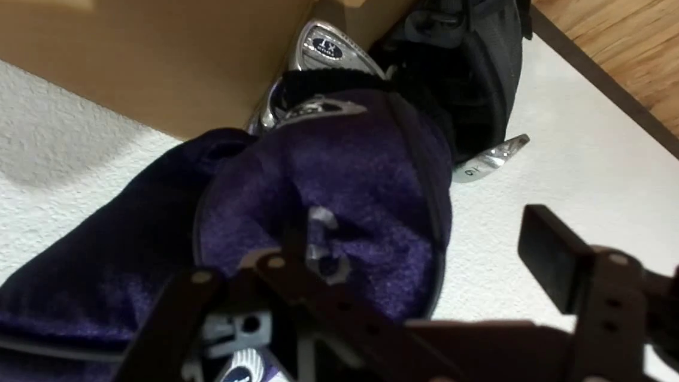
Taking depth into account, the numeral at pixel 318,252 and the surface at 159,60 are 0.29 m apart.
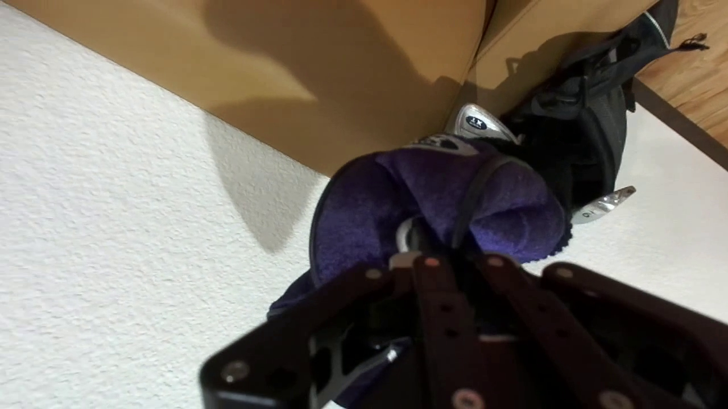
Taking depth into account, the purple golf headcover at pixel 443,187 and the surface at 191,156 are 0.41 m apart.
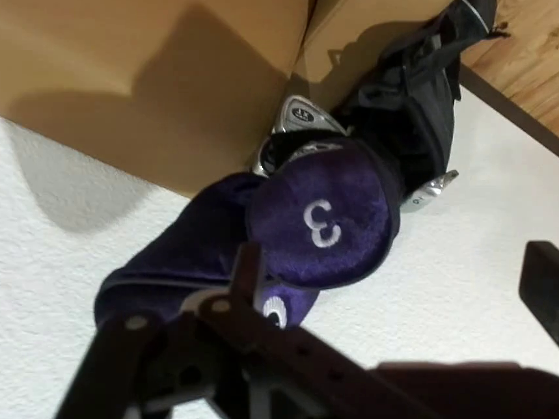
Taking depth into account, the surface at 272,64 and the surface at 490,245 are 0.68 m apart.
